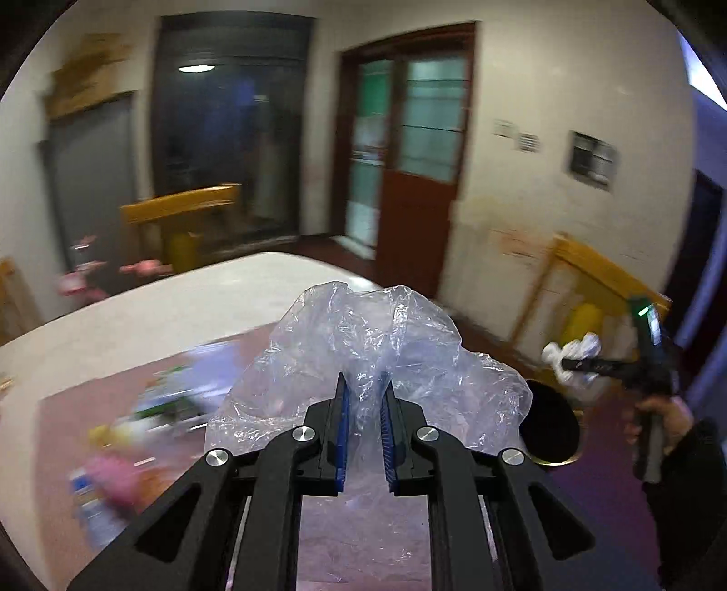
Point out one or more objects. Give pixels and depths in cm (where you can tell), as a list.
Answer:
- white table (181,299): 54.1 cm
- crumpled clear plastic bag (363,345)
- red-brown door (418,181): 185.3 cm
- pink mat (82,409)

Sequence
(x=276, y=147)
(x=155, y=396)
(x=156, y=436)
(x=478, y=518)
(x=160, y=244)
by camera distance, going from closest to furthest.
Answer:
(x=478, y=518)
(x=156, y=436)
(x=155, y=396)
(x=160, y=244)
(x=276, y=147)

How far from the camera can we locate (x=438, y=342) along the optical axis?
0.440 feet

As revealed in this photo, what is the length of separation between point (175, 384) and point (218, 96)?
268.8 centimetres

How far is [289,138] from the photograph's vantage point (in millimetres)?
2338

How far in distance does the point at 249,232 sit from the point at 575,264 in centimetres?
284.4

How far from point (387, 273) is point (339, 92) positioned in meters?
1.946

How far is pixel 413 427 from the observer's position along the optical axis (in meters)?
0.083

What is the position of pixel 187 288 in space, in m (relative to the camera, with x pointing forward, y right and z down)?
(0.579, -0.423, -0.046)

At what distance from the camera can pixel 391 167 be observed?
7.016ft

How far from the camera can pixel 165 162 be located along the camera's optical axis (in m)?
1.759

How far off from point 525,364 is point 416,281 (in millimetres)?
1047

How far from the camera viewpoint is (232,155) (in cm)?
216.7

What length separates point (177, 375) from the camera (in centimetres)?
28.3

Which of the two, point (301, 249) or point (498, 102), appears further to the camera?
point (301, 249)

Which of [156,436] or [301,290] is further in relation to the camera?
[301,290]

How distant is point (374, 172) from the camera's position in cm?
257.7

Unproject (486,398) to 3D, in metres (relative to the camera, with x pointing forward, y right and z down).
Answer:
(0.126, 0.062, 0.045)
